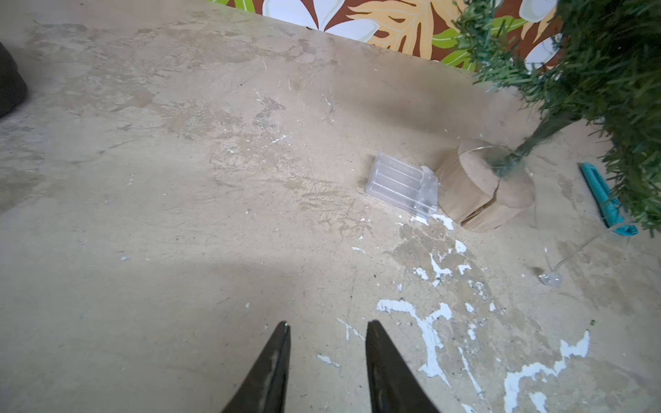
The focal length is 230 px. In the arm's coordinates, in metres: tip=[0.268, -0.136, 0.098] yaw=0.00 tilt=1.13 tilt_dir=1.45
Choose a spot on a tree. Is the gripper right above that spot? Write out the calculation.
Tree: pixel (602, 86)
Spot straight below the gripper: (298, 357)
Gap right in the image: about 0.180 m
Gap up in the image: about 0.142 m
Image right, in the arm's axes = (cos(yaw), sin(yaw)) = (cos(0.00), sin(0.00)) = (1.000, 0.000)
Image up, in the arm's axes = (-sin(yaw), cos(yaw)) = (0.000, 1.000)
Move = gap right * image right + gap up * image up = 0.180 * (1.000, 0.000) + 0.142 * (0.000, 1.000) = (0.180, 0.142) m
Target = tip + move = (0.268, -0.136) + (0.180, 0.142) = (0.448, 0.006) m
Length of the move = sqrt(0.180^2 + 0.142^2) = 0.229 m
Lined up (within 0.02 m)? 0.229 >= 0.02, so no
